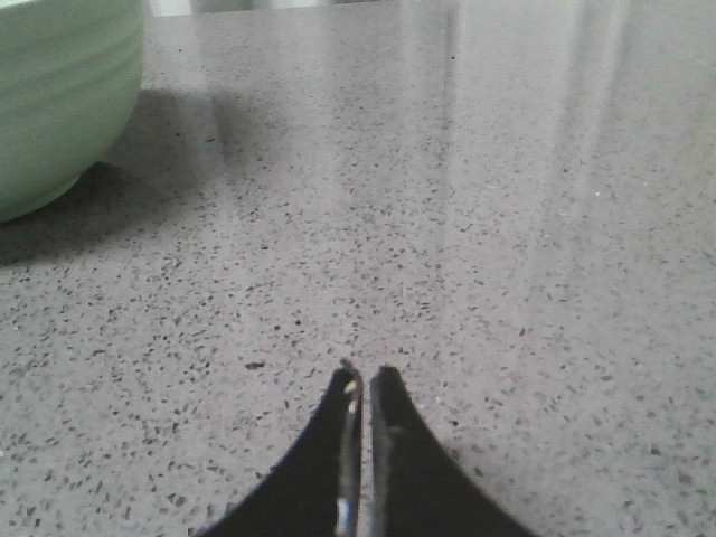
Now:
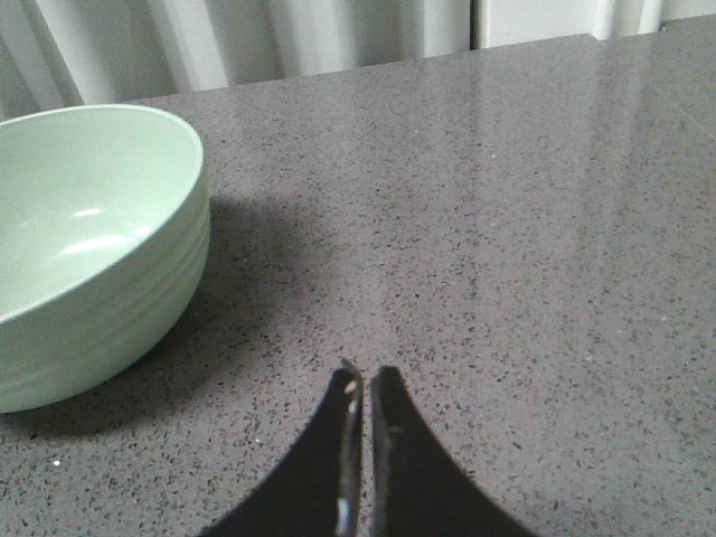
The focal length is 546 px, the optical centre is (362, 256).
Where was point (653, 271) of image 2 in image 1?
[634, 149]
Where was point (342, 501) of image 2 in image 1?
on the gripper
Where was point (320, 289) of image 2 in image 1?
[269, 159]
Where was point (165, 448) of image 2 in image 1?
[63, 281]
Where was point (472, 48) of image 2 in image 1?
out of view
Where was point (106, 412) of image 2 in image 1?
[0, 250]
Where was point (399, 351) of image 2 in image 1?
[352, 207]
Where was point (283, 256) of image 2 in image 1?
[231, 134]
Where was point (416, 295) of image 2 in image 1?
[376, 165]
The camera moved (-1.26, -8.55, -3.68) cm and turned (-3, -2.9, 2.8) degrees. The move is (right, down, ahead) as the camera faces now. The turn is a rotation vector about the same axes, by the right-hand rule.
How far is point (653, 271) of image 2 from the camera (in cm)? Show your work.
In image 1: (634, 149)
Lens distortion: small
With the camera's turn undone = (634, 149) rotated by (3, 2.9, -2.8) degrees = (667, 101)
Parallax in y = 101 - 271 = -170 px
Pixels from centre = 101 - 256 = -155 px
Depth = (focal length * move down - pixels from centre * move ahead) / parallax = (546 * (-8.55) - (-155) * (-3.68)) / (-170) = (-4668.3 - 570.4) / (-170) = -5238.7 / (-170) = 30.8 cm
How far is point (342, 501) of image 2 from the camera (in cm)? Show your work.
In image 1: it moves with the camera, so can't triangulate
Estimated depth: about 6.9 cm
